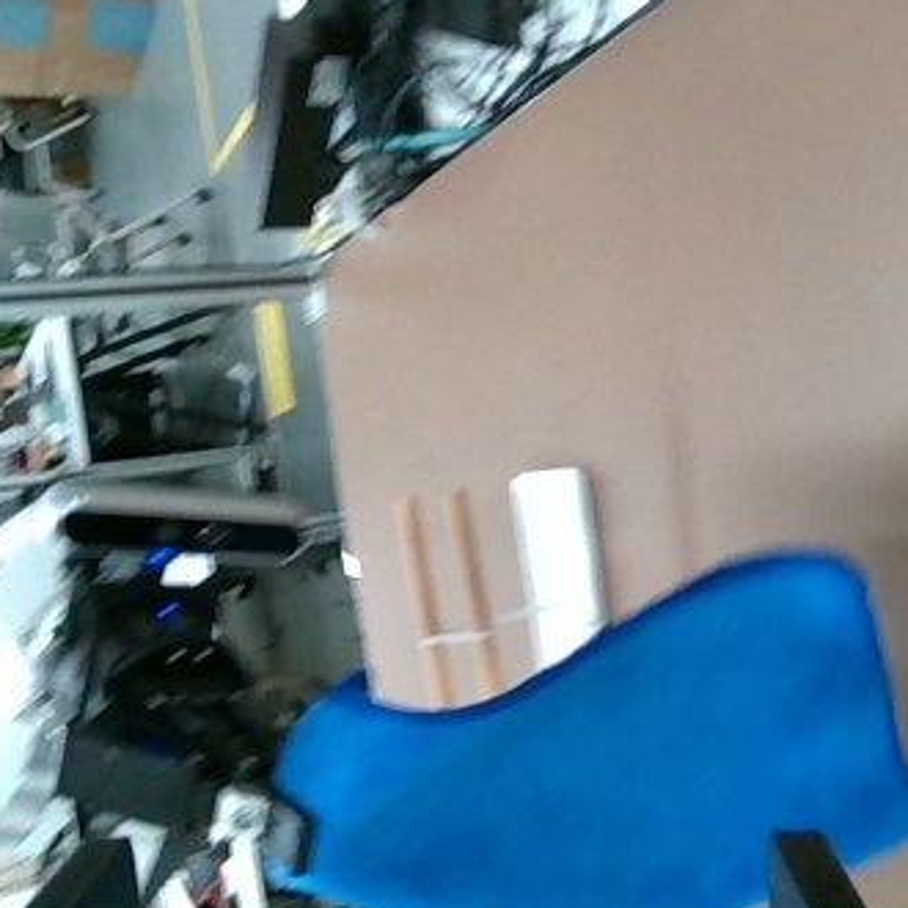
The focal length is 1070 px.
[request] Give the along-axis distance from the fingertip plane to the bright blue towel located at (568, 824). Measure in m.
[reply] Approximately 0.259 m.
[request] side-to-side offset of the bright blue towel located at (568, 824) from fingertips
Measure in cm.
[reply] Right: 3.1 cm.
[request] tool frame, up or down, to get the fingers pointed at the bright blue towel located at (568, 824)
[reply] Down.
